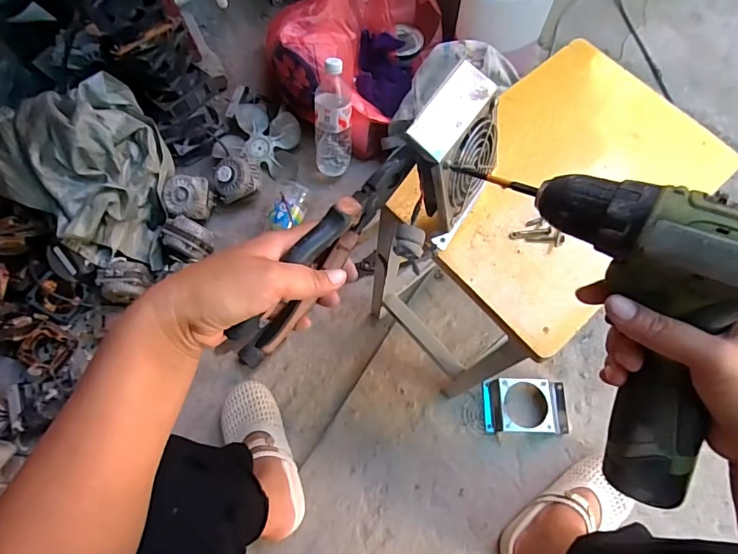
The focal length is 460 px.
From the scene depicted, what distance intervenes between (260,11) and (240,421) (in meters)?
0.99

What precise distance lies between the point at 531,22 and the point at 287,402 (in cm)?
86.6

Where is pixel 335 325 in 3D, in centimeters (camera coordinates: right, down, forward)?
(-6.5, 9.5, 89.0)

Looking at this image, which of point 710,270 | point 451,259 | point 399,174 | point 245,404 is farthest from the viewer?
point 245,404

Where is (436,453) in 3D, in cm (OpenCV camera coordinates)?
(11.7, 30.7, 79.8)

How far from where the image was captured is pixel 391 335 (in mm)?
865

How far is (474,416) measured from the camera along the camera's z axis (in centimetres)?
80.8

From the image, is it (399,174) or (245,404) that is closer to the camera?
(399,174)

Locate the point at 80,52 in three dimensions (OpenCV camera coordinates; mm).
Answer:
(-581, -451, 924)

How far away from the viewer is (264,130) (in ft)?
3.21

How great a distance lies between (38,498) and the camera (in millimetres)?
262

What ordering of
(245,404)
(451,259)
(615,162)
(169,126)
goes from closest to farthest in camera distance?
(451,259) < (615,162) < (245,404) < (169,126)

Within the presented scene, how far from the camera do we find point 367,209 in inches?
13.69

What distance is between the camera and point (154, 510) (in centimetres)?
33.1

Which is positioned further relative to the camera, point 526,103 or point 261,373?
point 261,373

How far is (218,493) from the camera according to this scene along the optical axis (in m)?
0.41

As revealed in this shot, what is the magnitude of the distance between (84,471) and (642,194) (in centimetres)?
35.9

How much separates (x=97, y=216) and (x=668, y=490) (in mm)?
833

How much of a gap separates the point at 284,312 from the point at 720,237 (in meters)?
0.28

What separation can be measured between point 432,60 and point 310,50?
0.23 metres

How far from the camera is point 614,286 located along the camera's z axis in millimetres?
291

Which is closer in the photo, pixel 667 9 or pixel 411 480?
pixel 411 480

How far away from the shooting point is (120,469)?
27.8cm
